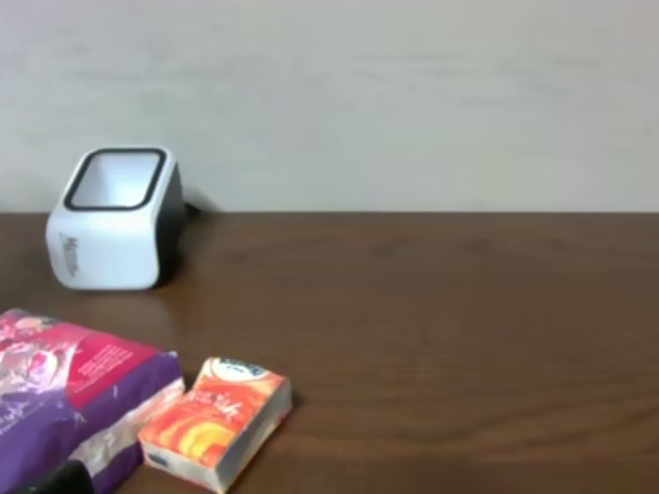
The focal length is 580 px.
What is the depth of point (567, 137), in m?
0.56
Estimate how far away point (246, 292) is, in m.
0.47
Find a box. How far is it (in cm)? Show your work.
Position in the image: (206, 434)
Edges: (174, 473), (257, 367)
Span in pixels = √((257 - 174)² + (473 - 367)²) = 135 px
Real span ≈ 7.0 cm
Depth = focal length × real span / span in pixels = 580 × 7.0 / 135 = 30.1 cm
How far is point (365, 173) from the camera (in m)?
0.58
